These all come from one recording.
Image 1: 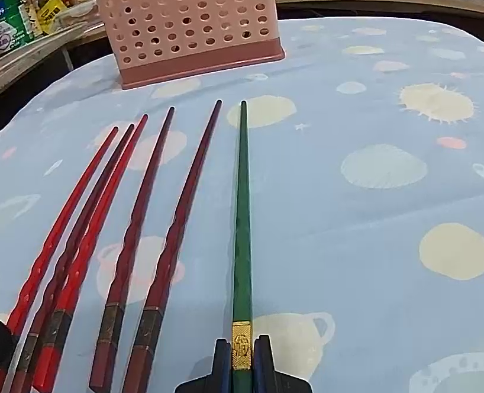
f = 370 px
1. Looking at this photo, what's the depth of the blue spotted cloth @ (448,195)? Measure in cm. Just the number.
16.8
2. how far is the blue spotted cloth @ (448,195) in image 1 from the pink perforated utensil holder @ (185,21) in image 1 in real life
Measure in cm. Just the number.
30.6
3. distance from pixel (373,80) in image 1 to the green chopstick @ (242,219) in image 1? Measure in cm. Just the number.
20.0
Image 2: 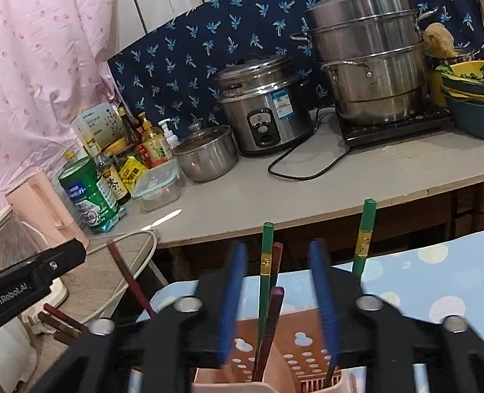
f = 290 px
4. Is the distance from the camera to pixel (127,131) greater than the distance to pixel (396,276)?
Yes
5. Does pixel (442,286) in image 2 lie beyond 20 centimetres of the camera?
Yes
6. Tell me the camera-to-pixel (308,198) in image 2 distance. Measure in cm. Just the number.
55.9
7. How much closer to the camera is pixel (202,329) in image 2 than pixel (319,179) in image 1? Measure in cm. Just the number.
12.0
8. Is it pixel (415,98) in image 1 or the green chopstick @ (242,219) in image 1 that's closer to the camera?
green chopstick @ (242,219) in image 1
